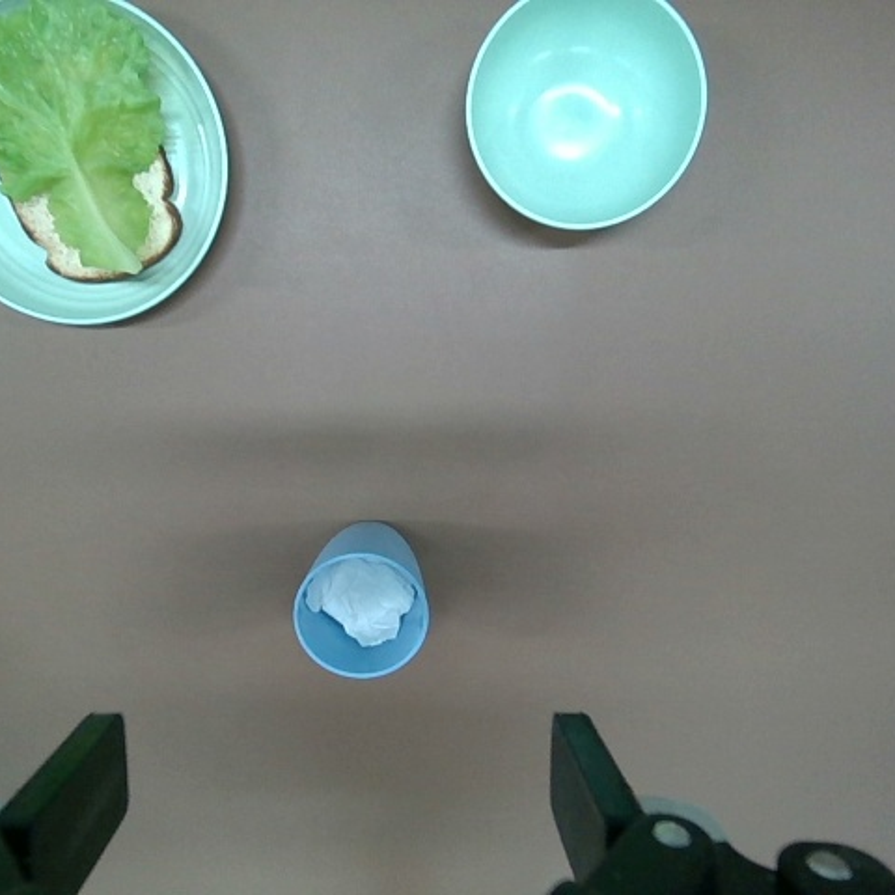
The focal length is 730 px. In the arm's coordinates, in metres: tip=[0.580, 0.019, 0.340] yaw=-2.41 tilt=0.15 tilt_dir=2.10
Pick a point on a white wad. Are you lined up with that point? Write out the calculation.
White wad: pixel (362, 603)
Where the gripper would land: (386, 428)
Gap right in the image ≈ -0.016 m
Gap up in the image ≈ -0.104 m
Image right, in the arm's axes = (cos(yaw), sin(yaw)) = (cos(-2.41), sin(-2.41)) = (-0.744, -0.668)
Image up, in the arm's axes = (-sin(yaw), cos(yaw)) = (0.668, -0.744)
Move = gap right × image right + gap up × image up = -0.016 × (-0.744, -0.668) + (-0.104) × (0.668, -0.744) = (-0.058, 0.088) m
Target = tip + move = (0.580, 0.019) + (-0.058, 0.088) = (0.522, 0.107) m
Length of the move = √((-0.058)² + 0.088²) = 0.105 m
Lined up (within 0.02 m)? 0.105 ≥ 0.02, so no
